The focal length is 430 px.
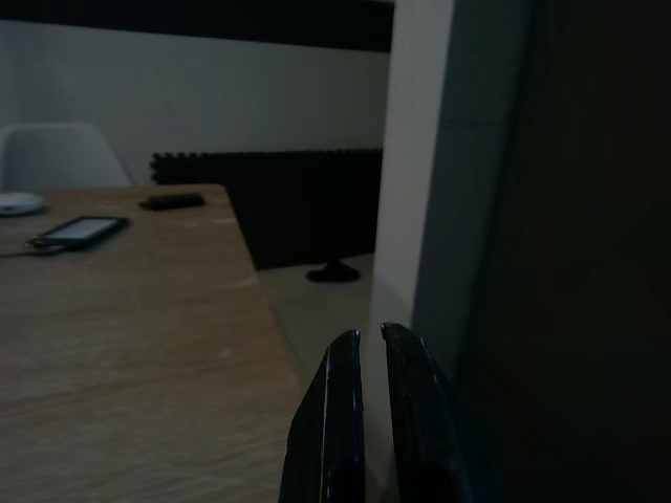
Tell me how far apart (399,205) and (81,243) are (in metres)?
0.478

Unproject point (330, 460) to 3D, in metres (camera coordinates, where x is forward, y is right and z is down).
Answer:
(0.066, -0.001, 0.034)

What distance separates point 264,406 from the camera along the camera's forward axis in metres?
0.261

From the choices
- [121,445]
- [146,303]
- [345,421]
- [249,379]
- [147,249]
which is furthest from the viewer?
[147,249]

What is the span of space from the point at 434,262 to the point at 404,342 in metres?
0.633

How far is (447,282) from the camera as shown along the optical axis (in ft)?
2.417

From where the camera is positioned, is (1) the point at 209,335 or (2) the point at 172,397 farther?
(1) the point at 209,335

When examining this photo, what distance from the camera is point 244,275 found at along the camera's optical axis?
435 millimetres

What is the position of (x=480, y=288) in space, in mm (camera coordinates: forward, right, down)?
(750, 258, 74)

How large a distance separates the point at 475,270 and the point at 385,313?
0.192 meters

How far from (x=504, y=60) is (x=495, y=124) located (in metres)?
0.092

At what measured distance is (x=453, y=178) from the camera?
0.660 m

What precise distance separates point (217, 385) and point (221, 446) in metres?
0.053

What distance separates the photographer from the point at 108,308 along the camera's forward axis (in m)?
0.360

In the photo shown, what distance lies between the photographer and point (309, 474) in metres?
0.065

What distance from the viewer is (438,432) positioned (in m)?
0.070

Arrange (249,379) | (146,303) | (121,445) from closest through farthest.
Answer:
(121,445) < (249,379) < (146,303)

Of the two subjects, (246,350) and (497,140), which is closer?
(246,350)

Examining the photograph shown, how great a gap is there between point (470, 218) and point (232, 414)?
55.3cm

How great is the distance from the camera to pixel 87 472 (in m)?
0.212

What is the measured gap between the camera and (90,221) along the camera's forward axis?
21.59 inches

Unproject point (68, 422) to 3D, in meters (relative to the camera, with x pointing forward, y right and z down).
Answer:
(0.241, -0.155, 0.102)

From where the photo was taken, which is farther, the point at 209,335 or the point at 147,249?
the point at 147,249
